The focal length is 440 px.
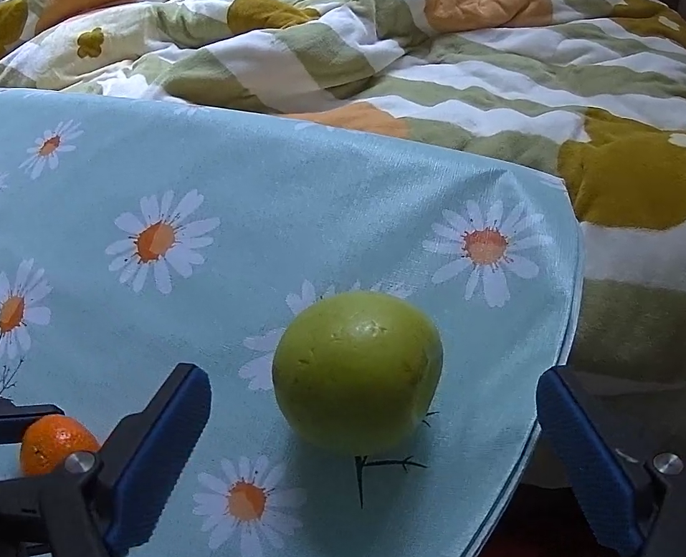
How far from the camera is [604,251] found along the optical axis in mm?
299

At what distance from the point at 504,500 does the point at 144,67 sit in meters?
0.712

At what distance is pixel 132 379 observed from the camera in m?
0.167

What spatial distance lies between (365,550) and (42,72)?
0.906 meters

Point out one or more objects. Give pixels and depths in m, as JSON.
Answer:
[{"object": "green apple", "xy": [357, 372], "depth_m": 0.112}]

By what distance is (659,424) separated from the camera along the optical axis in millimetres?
328

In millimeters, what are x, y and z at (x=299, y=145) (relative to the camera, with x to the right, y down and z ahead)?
(-23, -69, 223)

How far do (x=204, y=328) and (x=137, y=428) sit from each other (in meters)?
0.094

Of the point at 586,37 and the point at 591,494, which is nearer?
the point at 591,494

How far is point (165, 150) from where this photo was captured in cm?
23.2

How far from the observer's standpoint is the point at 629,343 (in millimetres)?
279

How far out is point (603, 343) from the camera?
0.955 ft

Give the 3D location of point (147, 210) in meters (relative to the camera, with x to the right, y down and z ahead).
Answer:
(-0.102, -0.034, 0.211)

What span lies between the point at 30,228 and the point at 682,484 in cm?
30.5

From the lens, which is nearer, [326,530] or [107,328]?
[326,530]

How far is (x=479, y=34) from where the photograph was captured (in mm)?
579

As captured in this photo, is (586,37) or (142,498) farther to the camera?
(586,37)

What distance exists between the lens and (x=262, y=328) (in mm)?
174
